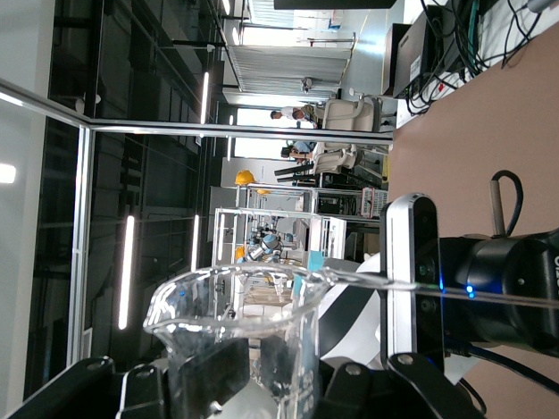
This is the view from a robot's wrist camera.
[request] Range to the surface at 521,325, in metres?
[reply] 0.155 m
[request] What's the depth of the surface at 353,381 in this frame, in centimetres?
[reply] 10.1 cm
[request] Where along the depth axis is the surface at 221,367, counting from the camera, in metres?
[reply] 0.101 m
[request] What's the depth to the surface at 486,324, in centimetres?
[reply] 16.9 cm
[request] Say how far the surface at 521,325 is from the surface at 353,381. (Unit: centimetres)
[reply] 10.3 cm
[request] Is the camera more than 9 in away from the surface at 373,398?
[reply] no
